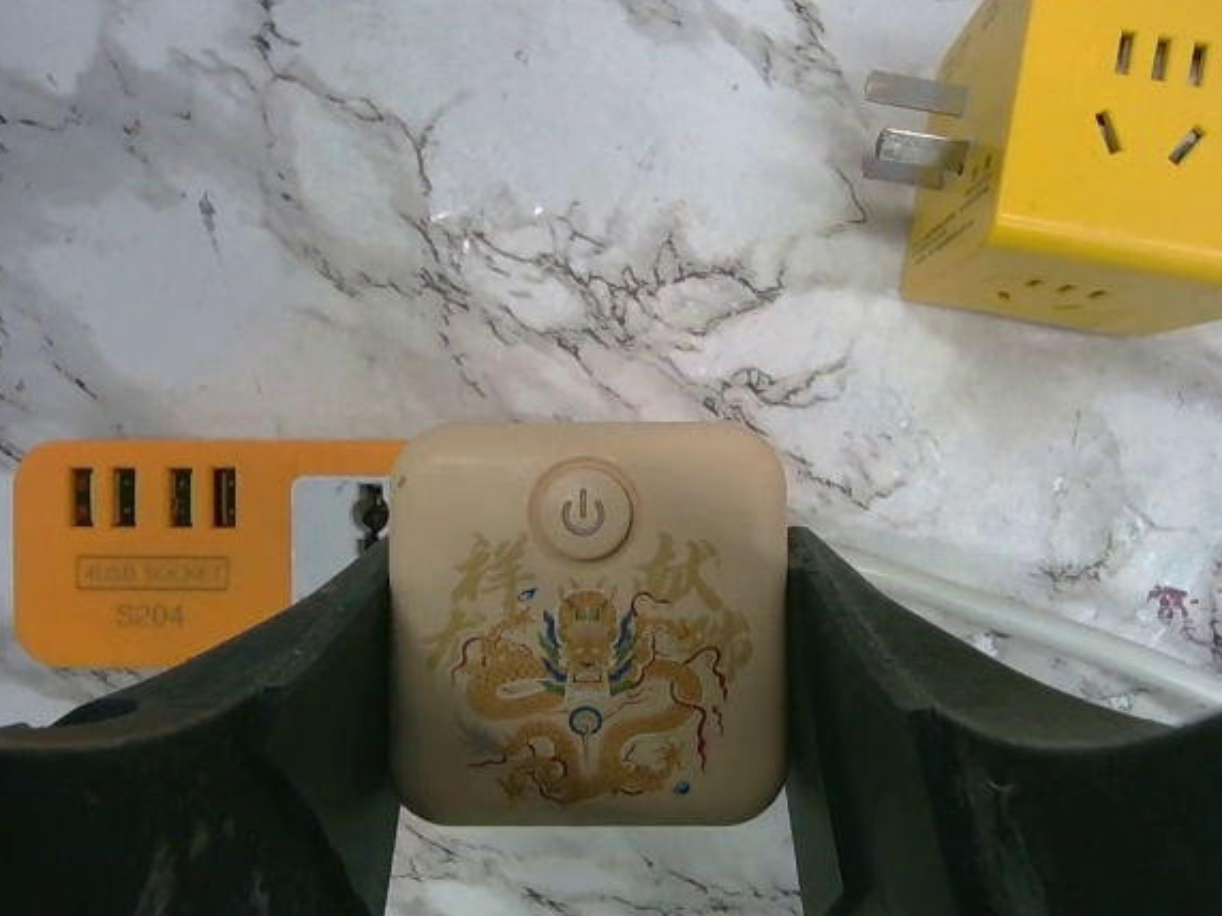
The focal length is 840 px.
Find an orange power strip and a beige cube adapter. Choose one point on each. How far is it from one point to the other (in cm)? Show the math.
Orange power strip: pixel (159, 548), depth ≈ 17.6 cm
Beige cube adapter: pixel (587, 574), depth ≈ 11.2 cm
Offset across the image ≈ 9.5 cm
Depth offset = 17.6 − 11.2 = 6.4 cm
Straight-line distance = √(offset across the image² + depth offset²) = √(9.5² + 6.4²) = 11.5 cm
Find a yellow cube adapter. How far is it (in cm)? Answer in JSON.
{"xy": [1116, 163], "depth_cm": 14.3}
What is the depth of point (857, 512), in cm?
20.3
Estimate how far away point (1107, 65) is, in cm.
14.3
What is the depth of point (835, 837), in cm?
10.7
